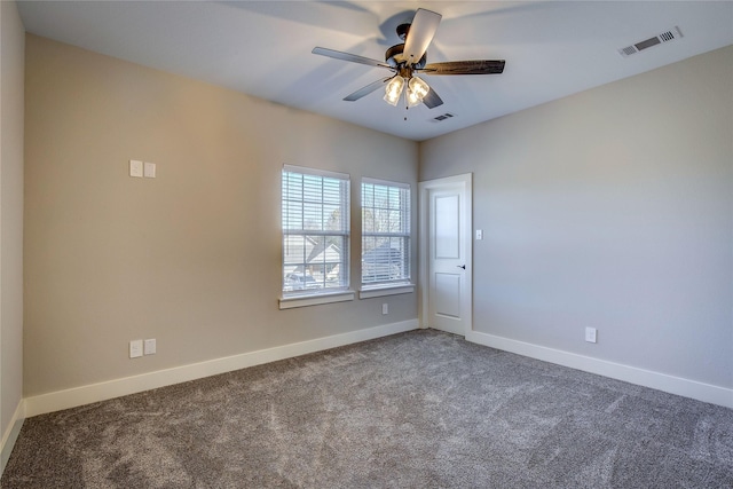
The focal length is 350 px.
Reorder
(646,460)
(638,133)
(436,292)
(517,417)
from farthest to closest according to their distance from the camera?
(436,292), (638,133), (517,417), (646,460)

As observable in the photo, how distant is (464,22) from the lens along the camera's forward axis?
2264 millimetres

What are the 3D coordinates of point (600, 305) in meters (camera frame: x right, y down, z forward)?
(2.17, 0.56, 3.22)

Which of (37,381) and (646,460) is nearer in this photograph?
(646,460)

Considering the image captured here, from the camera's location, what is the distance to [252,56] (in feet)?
8.86

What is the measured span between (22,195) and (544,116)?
4.47 meters

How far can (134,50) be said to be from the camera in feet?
8.63

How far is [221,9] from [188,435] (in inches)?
105

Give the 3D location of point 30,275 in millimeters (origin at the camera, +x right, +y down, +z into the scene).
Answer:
(-2337, 215, 2420)

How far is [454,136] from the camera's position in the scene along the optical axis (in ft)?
14.7

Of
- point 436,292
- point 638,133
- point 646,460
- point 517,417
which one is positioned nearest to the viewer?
point 646,460

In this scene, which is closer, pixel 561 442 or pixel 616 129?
pixel 561 442

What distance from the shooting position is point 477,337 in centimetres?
420

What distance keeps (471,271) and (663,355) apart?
1.91 metres

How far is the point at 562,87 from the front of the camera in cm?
323

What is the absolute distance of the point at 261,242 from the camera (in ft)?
11.5

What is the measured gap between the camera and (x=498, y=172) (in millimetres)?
4016

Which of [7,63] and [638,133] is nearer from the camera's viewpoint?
[7,63]

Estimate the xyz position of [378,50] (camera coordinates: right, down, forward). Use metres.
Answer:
(0.09, -1.46, 2.63)

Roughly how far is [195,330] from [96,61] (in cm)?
227

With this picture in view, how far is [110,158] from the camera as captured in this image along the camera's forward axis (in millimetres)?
2715

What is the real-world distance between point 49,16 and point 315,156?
2.25 metres

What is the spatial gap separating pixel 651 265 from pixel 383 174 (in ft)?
9.53
